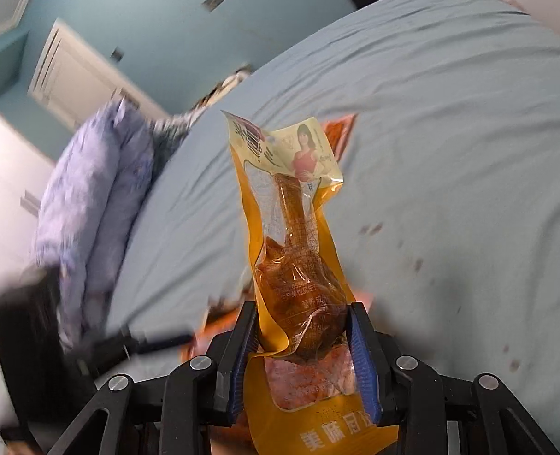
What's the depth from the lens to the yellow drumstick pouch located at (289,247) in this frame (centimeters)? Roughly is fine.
12 centimeters
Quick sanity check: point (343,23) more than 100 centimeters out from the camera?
Nope
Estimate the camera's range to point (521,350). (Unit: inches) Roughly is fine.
5 inches
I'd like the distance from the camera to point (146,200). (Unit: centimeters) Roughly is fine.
97 centimeters
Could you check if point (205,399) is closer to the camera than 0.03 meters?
Nope
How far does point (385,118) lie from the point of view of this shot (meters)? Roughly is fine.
0.34 meters
